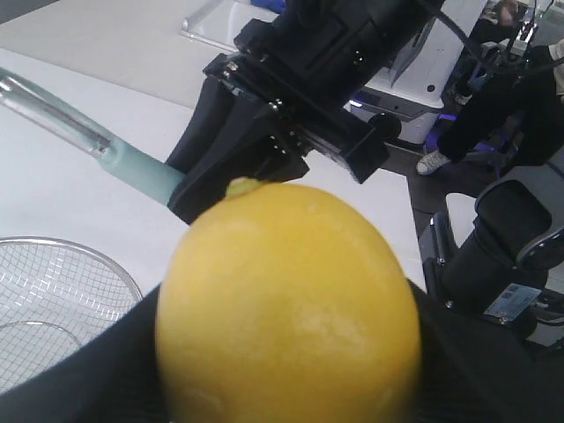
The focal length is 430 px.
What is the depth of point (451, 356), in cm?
7.8
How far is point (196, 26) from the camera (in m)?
1.085
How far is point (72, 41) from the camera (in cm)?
87.3
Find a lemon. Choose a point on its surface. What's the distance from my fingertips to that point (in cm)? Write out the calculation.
Where the fingertips would meet: pixel (286, 307), depth: about 12.0 cm
Lemon: pixel (288, 322), depth: about 7.4 cm
Forward = object depth - fingertip depth = 7.4 - 12.0 = -4.6 cm
Right of the fingertips: about 0.0 cm
Down from the fingertips: about -1.0 cm
Total distance = sqrt(forward^2 + right^2 + down^2) = sqrt((-4.6)^2 + 0.0^2 + (-1.0)^2) = 4.7 cm
